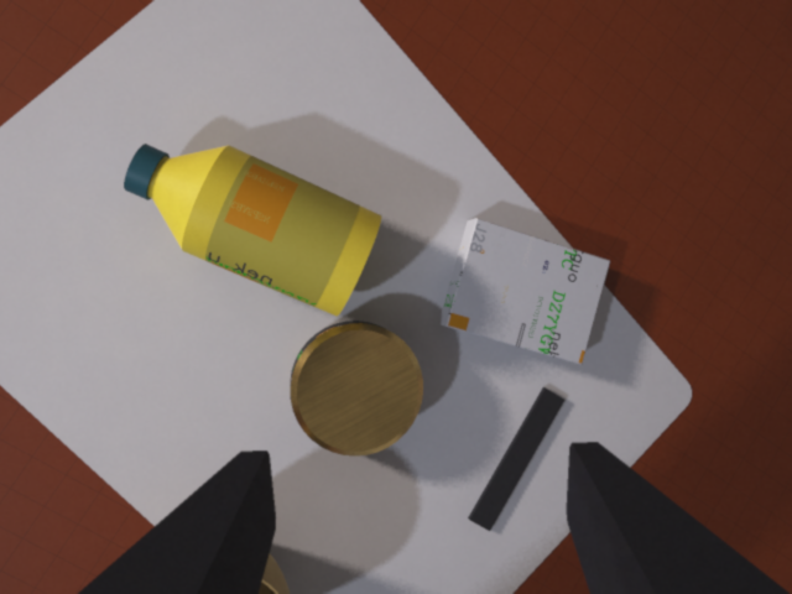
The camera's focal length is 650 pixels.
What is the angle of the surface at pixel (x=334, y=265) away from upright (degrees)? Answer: ~77°
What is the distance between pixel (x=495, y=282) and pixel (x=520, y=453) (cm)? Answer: ~12.6 cm
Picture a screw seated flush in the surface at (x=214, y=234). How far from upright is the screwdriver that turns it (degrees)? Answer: ~33°
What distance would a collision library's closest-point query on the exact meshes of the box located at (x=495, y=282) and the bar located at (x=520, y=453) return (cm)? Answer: ~2.3 cm
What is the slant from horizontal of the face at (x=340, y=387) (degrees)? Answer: ~0°
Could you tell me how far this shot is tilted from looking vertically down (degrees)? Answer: ~9°
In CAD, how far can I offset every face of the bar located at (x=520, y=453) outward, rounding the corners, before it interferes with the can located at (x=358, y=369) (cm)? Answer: ~7.9 cm
